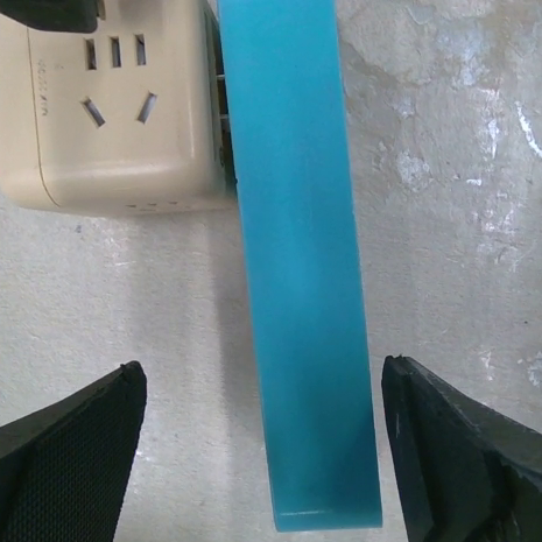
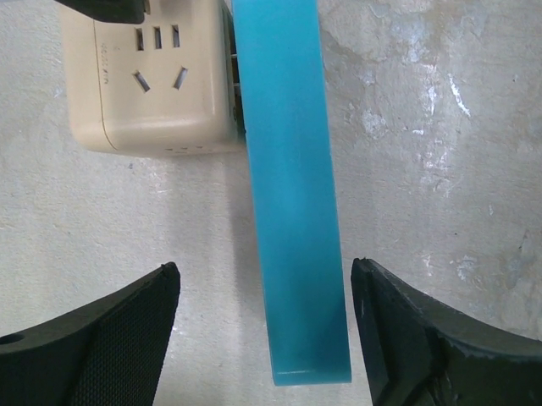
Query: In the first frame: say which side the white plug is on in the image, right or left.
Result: left
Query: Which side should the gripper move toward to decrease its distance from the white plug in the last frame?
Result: left
